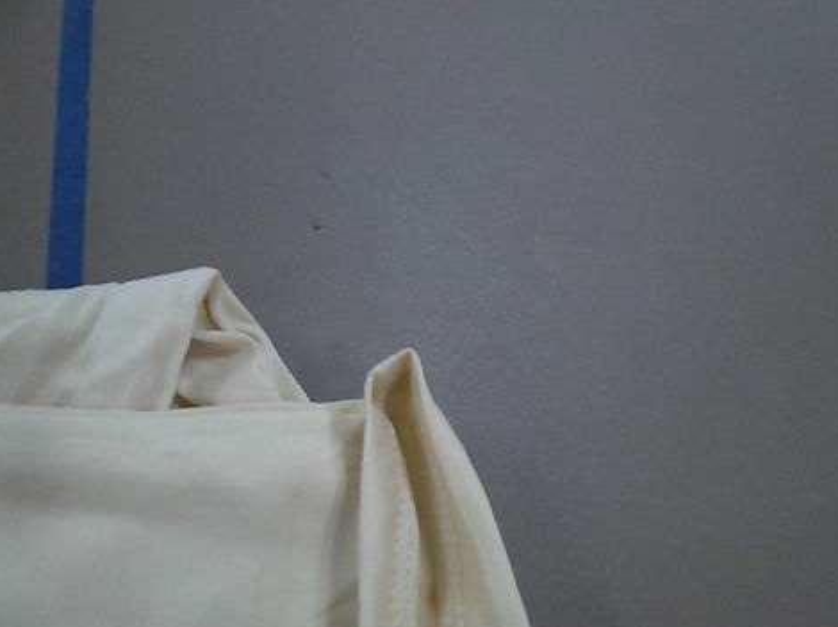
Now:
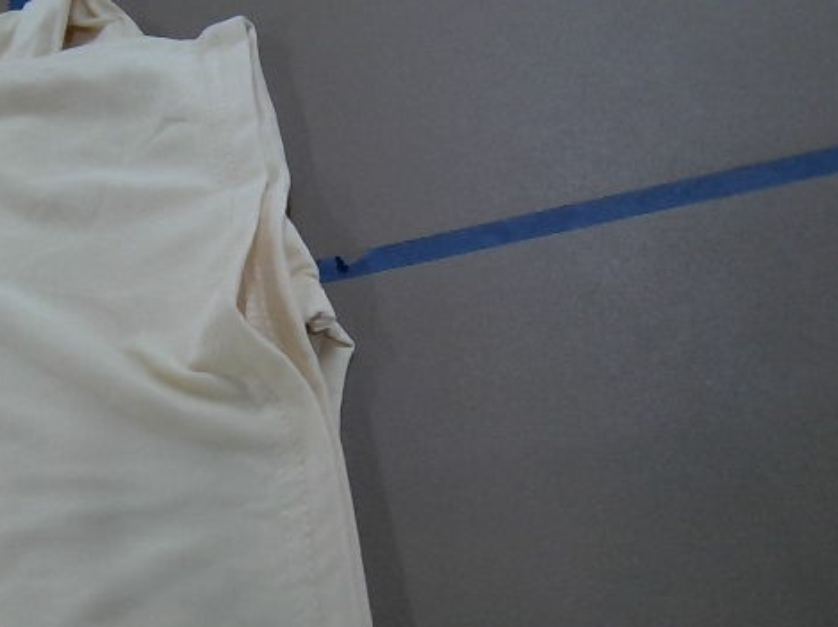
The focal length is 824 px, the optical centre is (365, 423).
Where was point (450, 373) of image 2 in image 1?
out of view
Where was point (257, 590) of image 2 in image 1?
out of view
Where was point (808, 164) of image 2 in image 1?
out of view
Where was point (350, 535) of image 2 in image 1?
out of view
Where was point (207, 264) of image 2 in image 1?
out of view
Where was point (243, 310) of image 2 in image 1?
out of view
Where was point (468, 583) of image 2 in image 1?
out of view
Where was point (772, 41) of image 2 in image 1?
out of view
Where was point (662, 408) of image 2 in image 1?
out of view
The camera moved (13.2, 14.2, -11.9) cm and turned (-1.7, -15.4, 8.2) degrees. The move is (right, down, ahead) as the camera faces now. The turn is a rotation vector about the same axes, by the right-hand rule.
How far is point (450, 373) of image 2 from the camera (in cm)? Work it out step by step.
Match in image 1: out of view, so can't triangulate
Estimated depth ≈ 26.1 cm
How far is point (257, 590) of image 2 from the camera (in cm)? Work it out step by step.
Match in image 1: out of view, so can't triangulate
Estimated depth ≈ 23.9 cm
